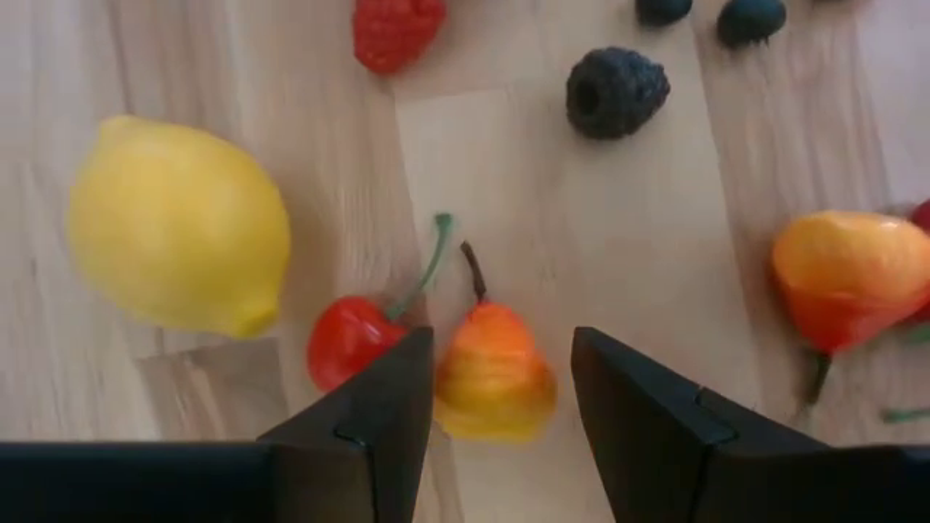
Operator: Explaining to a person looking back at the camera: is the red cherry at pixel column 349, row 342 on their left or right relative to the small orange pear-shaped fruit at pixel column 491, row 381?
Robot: right
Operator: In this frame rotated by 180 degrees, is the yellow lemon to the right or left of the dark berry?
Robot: right
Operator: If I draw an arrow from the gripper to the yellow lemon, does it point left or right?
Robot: left
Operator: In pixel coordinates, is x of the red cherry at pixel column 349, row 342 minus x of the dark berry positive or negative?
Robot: negative
